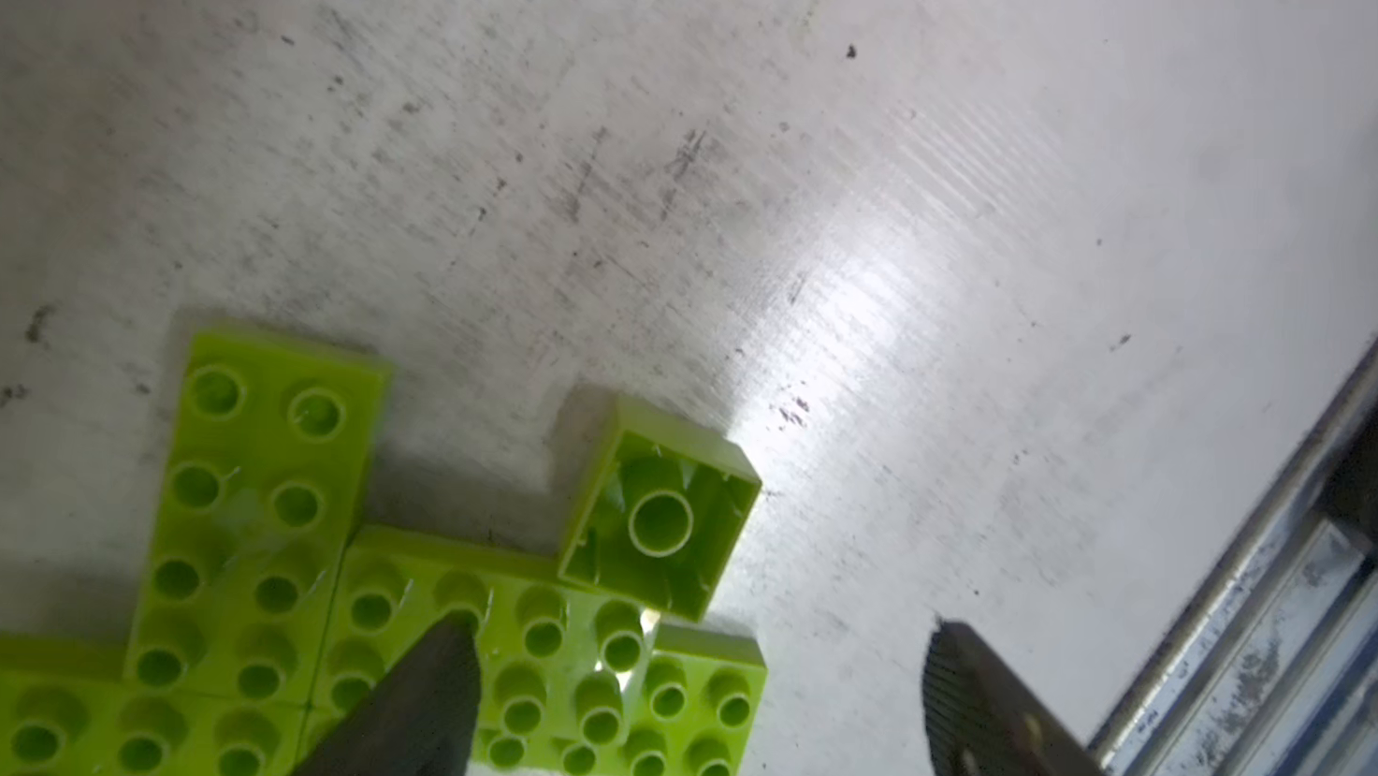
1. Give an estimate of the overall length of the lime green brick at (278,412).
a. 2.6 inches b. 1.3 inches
a.
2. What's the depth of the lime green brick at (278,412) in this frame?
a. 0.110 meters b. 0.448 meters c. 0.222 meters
a.
